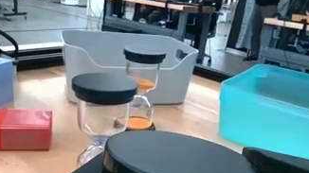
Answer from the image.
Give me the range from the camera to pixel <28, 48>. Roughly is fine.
63cm
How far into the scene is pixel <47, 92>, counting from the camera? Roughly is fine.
46cm
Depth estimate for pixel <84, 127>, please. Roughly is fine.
22cm
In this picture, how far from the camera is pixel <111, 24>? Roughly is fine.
382cm
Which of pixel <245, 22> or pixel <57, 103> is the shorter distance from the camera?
pixel <57, 103>
